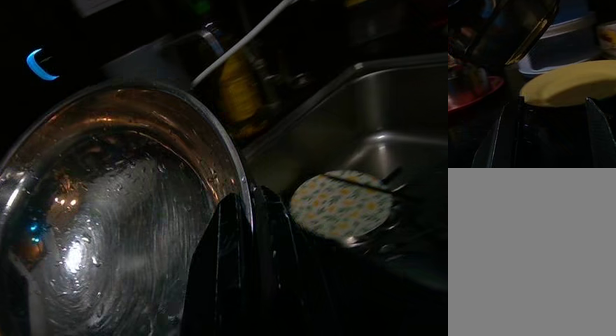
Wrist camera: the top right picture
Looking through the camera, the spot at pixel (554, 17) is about 23.7 cm away.
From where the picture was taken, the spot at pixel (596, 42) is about 57.7 cm away.
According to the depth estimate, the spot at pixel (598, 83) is 41.5 cm from the camera.
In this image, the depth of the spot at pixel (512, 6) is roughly 20.3 cm.
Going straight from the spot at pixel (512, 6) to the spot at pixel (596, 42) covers 41.8 cm.
